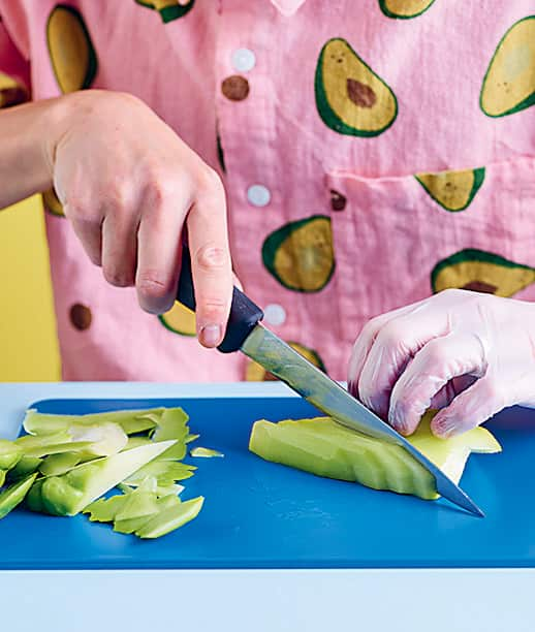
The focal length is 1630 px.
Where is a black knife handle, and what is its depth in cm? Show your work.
Location: (238, 308)
Opposite edges: (181, 270), (249, 333)
Apparent size = sqrt((249 - 181)^2 + (333 - 270)^2) = 93 px
True size: about 4.7 cm
Distance = focal length * true size / apparent size = 1630 * 4.7 / 93 = 82.4 cm
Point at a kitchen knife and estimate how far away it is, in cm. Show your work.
Location: (309, 379)
Opposite edges: (179, 278), (482, 515)
Apparent size = sqrt((482 - 179)^2 + (515 - 278)^2) = 385 px
True size: about 19.5 cm
Distance = focal length * true size / apparent size = 1630 * 19.5 / 385 = 82.6 cm
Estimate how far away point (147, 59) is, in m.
1.006
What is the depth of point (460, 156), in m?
0.984
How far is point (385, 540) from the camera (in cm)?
75.7
